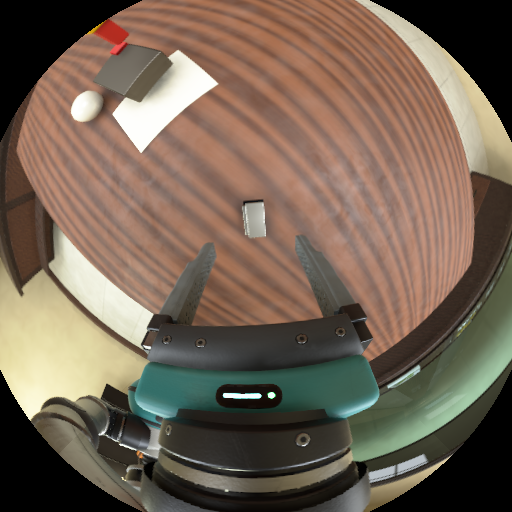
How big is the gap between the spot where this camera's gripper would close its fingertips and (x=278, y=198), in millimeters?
138

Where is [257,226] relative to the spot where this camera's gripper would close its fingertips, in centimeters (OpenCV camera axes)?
(0.4, -3.7, 10.0)

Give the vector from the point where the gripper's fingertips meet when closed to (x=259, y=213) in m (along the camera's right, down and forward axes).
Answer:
(0.007, -0.056, 0.090)

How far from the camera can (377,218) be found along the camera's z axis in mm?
280

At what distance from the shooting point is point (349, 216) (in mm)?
281

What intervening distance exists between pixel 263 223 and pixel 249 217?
0.080ft

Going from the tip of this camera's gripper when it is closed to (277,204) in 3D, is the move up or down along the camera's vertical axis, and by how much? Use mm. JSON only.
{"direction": "up", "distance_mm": 77}

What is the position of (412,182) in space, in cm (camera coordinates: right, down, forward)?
(34.9, -16.4, 23.4)

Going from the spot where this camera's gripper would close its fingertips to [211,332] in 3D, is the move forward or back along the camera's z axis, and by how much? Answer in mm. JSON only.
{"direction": "back", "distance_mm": 109}

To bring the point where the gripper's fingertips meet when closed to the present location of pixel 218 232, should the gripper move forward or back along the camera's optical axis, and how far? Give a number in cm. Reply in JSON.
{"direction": "forward", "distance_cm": 12.9}

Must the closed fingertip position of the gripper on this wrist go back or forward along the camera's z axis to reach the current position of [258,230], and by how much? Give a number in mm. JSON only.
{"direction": "forward", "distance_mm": 104}

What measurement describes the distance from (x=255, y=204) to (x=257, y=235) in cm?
5.2

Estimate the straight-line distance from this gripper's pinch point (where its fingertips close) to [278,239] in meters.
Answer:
0.145

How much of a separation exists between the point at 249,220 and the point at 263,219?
22 millimetres

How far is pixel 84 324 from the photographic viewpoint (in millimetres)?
1662

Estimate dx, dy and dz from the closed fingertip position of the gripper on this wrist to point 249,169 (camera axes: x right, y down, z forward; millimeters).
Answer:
(-9, -128, 77)

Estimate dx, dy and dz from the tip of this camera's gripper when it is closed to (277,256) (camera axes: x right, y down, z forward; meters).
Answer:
(0.042, 0.011, 0.154)

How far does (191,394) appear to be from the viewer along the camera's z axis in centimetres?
3.6

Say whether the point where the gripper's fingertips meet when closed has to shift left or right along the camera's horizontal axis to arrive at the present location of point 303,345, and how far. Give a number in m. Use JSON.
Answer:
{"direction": "right", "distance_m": 0.018}

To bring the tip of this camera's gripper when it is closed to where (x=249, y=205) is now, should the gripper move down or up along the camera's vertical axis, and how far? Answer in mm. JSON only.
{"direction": "up", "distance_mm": 68}
